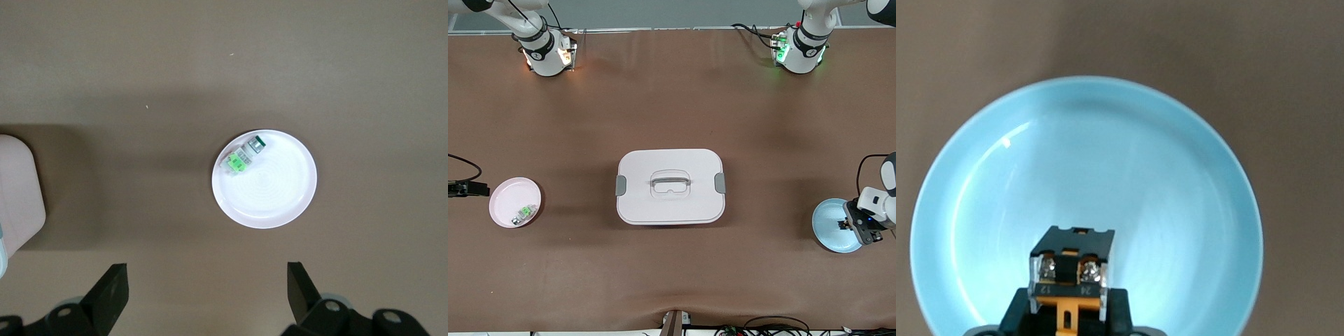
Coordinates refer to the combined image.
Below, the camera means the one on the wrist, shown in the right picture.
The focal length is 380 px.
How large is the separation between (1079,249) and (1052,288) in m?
0.018

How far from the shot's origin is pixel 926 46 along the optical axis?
202 millimetres

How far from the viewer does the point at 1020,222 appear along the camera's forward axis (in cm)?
20.7

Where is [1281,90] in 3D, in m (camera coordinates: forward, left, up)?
(0.220, -0.090, 0.043)

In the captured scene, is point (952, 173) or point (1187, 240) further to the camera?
point (1187, 240)

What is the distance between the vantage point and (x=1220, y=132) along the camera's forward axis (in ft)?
0.721

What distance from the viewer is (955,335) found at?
20.0 cm

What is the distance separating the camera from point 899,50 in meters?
0.201

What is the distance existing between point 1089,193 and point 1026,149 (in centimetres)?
4.2

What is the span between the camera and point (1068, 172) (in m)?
0.207

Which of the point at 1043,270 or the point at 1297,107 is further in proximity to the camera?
the point at 1297,107

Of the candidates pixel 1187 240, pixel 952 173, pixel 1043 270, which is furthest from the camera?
pixel 1187 240

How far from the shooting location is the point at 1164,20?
211 mm

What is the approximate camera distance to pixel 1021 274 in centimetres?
21.0

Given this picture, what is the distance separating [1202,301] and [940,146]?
0.174m

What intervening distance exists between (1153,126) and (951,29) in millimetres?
122

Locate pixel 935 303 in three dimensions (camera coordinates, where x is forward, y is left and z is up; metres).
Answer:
(0.197, 0.101, -0.074)
